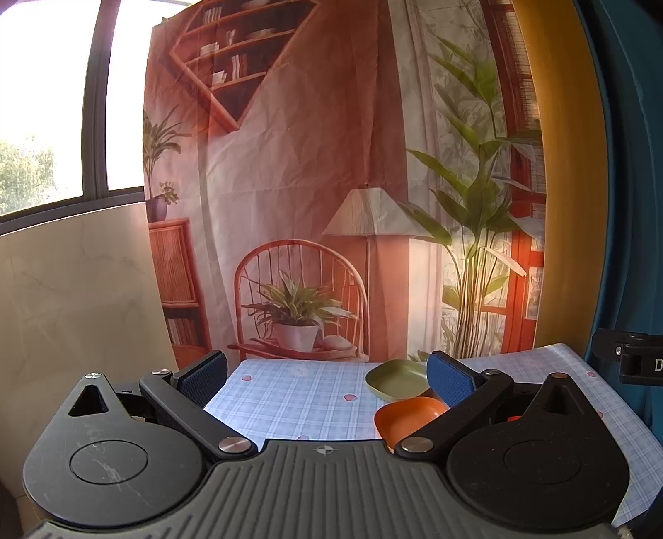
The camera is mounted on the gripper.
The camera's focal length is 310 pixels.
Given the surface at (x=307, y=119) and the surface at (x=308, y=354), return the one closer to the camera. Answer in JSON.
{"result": "surface at (x=307, y=119)"}
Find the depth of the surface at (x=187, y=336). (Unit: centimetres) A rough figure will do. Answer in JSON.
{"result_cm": 102}
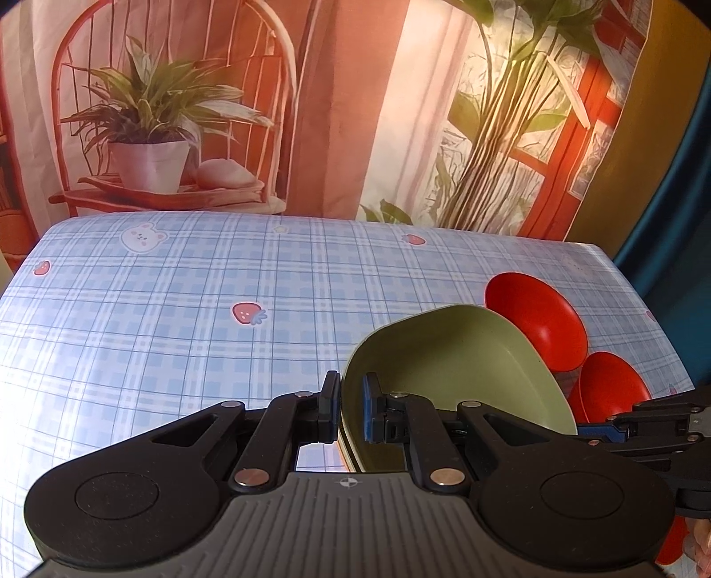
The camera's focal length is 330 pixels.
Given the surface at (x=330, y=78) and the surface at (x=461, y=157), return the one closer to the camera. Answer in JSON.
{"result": "surface at (x=330, y=78)"}
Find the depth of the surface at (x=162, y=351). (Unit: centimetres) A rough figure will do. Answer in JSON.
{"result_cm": 23}
